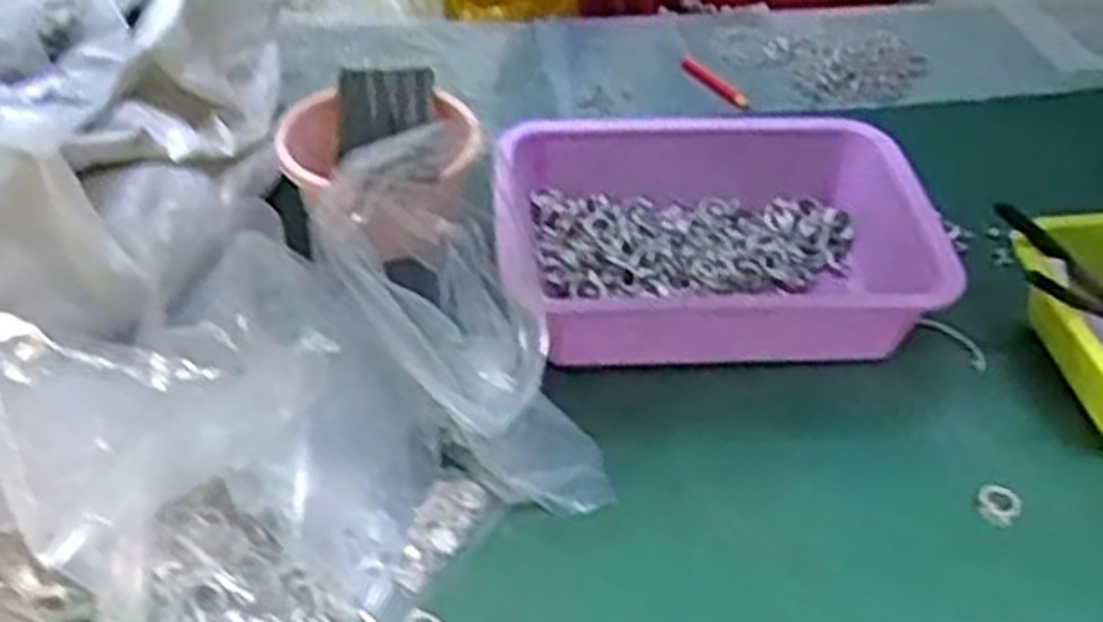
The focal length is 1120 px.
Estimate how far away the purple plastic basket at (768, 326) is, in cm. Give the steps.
Endpoints: (496, 252), (955, 246)
Actual size ≈ 33.6 cm
Size in the image = √((955 − 496)² + (252 − 246)²) = 459 px
Distance from the camera = focal length × actual size ÷ size in the image = 1120 × 33.6 ÷ 459 = 82.0 cm
